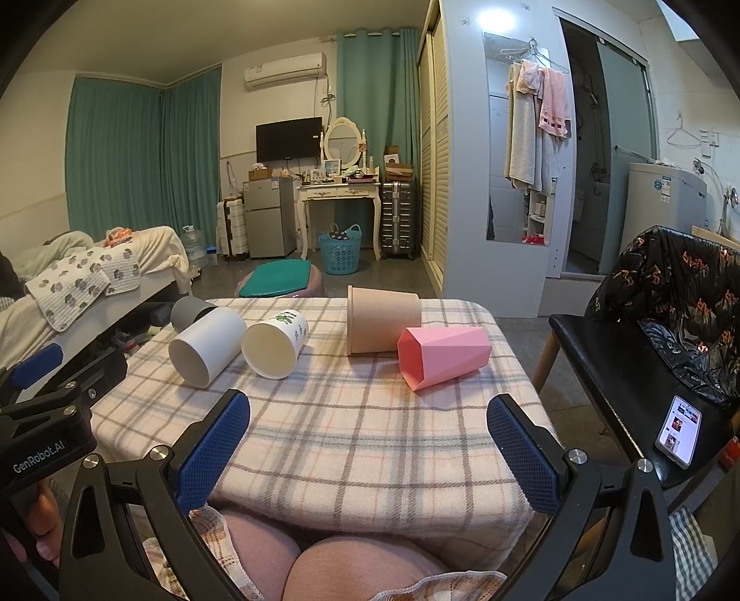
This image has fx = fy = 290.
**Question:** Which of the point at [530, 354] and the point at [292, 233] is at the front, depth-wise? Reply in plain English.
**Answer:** The point at [530, 354] is closer.

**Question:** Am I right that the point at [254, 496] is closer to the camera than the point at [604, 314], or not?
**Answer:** yep

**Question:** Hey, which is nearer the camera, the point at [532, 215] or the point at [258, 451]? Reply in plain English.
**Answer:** The point at [258, 451] is nearer.

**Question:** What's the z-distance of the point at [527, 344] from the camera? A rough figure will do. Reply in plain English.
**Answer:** Somewhere near 1.3 m.

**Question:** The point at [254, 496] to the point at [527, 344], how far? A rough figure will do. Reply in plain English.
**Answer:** Best guess: 1.4 m.

